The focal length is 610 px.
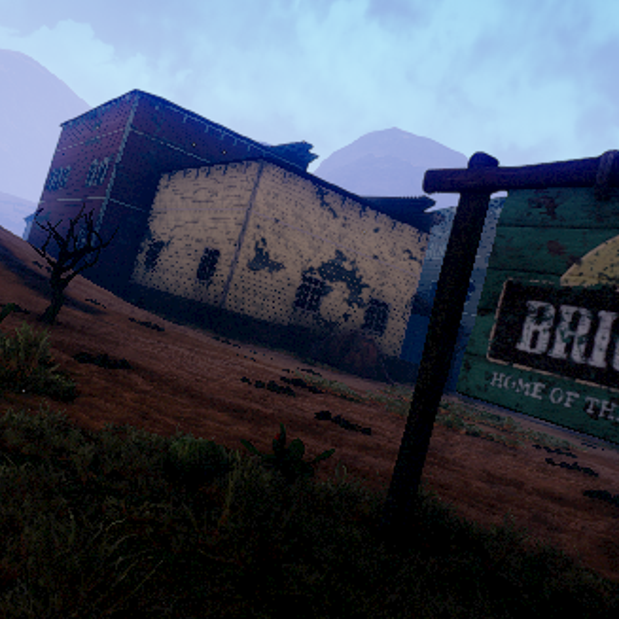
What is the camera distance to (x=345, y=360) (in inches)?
933

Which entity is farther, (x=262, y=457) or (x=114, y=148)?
(x=114, y=148)

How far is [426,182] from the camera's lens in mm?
3849

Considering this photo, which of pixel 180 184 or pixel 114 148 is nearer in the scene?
pixel 180 184

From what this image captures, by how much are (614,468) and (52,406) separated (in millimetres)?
12161

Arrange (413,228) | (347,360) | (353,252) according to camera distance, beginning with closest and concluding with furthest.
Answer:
(347,360)
(353,252)
(413,228)

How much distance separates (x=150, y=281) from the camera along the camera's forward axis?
1149 inches

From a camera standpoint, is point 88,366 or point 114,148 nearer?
point 88,366

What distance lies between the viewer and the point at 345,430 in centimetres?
738

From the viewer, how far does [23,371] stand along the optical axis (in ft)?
14.9

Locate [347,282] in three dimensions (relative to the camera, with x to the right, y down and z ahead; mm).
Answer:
(1572, -1235, 27031)

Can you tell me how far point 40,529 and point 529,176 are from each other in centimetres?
283

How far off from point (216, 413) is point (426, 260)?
44.0 meters

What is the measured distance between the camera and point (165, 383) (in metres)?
6.75

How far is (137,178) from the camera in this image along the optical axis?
105 ft

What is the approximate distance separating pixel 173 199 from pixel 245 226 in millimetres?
7704

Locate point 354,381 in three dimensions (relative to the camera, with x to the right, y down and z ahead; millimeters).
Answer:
(1310, 2147, 19061)

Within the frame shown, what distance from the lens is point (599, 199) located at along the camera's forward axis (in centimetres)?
300

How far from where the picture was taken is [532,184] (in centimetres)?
327

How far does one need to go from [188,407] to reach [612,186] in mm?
4070

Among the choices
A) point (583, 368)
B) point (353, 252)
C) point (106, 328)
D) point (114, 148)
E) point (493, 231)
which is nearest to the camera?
point (583, 368)

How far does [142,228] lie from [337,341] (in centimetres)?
1458

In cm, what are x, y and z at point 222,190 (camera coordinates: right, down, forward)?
(-381, -518, 2559)
